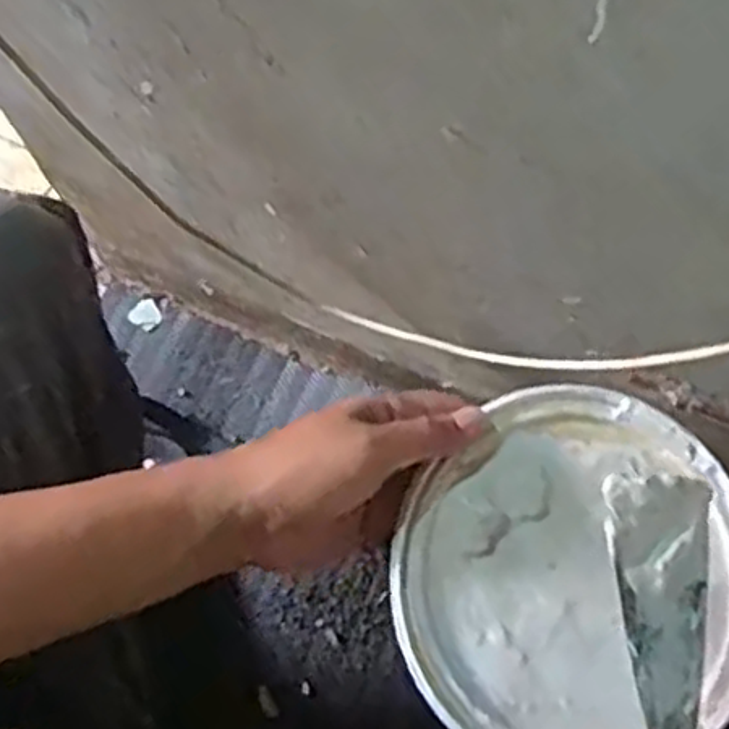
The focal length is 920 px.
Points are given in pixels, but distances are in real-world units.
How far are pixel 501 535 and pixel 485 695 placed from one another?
0.071 metres

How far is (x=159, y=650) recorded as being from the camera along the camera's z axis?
0.827 m

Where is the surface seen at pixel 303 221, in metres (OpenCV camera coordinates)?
(-0.041, -0.100, 0.629)

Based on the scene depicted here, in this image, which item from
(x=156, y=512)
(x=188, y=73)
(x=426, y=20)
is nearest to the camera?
(x=426, y=20)

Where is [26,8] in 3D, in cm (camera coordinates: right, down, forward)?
(-19.6, -20.7, 52.4)

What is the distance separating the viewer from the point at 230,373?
92.0 centimetres

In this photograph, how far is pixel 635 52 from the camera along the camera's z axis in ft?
1.095

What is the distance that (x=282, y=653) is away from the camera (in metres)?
0.835

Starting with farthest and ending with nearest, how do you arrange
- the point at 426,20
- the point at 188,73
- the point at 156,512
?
the point at 188,73, the point at 156,512, the point at 426,20

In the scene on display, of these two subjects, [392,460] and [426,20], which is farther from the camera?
[392,460]

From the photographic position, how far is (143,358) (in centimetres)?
93.2

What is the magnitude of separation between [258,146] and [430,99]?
172 mm

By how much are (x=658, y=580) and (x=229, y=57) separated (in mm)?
330

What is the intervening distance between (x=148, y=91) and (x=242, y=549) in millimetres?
276

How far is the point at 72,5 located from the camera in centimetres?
50.2

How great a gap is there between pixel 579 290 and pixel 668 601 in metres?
0.217

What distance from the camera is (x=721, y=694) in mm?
451

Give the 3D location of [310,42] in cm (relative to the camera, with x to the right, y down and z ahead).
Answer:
(-2.7, -15.8, 43.6)

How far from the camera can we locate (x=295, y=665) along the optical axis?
83.4cm

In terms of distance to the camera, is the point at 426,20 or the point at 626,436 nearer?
the point at 426,20

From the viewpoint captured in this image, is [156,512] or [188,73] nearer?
[156,512]

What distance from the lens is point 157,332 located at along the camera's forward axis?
0.935 m

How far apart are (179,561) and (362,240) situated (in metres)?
0.266
